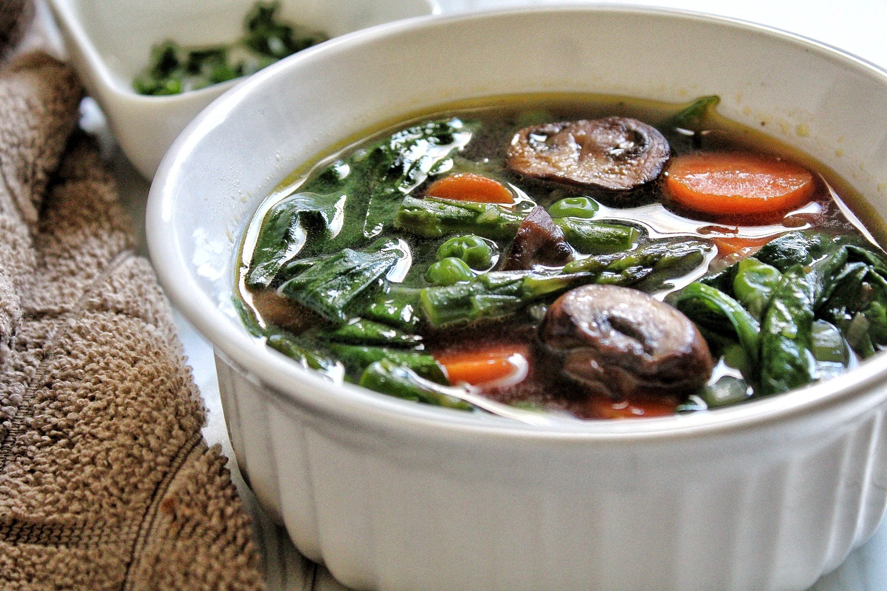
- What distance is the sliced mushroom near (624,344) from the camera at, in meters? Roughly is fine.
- The camera is 0.20 meters from the sliced mushroom near (624,344).
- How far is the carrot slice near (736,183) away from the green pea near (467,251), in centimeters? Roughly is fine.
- ~6 centimeters
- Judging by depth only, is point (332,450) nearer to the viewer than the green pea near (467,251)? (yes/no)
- Yes
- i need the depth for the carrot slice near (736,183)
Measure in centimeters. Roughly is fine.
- Roughly 25 centimeters from the viewpoint.
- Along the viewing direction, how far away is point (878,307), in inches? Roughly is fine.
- 8 inches.
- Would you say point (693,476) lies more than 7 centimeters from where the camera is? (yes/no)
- Yes
